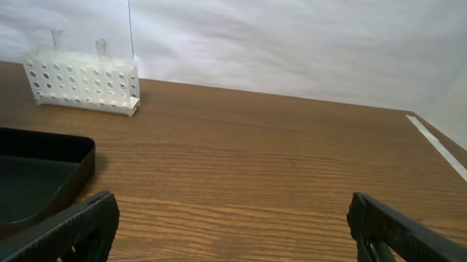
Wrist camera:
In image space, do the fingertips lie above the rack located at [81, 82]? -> No.
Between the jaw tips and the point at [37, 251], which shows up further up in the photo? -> The jaw tips.
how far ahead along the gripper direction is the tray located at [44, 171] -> 17.3 centimeters.
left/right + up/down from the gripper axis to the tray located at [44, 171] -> 25.1 centimeters to the left and 11.8 centimeters down.
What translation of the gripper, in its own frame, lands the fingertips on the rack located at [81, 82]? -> 27.3 centimeters to the left, 4.6 centimeters down and 33.3 centimeters forward.
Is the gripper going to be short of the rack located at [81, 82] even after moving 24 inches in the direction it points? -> No.
